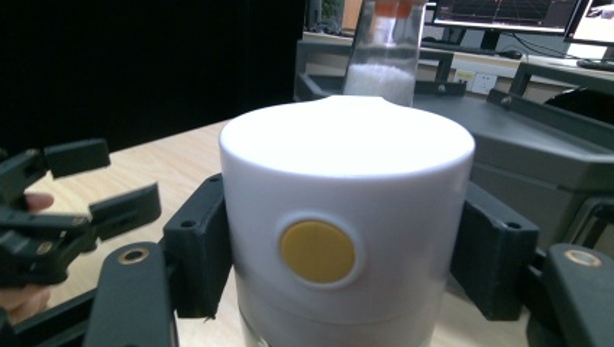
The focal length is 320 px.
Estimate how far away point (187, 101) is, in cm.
151.5
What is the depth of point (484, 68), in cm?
140.8
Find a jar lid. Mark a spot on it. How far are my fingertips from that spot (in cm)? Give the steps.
Where the fingertips would meet: at (331, 192), depth ≈ 11.2 cm
Jar lid: at (348, 180), depth ≈ 5.7 cm
Forward = object depth - fingertip depth = 5.7 - 11.2 = -5.5 cm
Right of the fingertips ≈ -0.1 cm
Down from the fingertips ≈ -0.5 cm
Distance = sqrt(forward^2 + right^2 + down^2) = sqrt((-5.5)^2 + (-0.1)^2 + (-0.5)^2) = 5.5 cm
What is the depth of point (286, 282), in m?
0.070
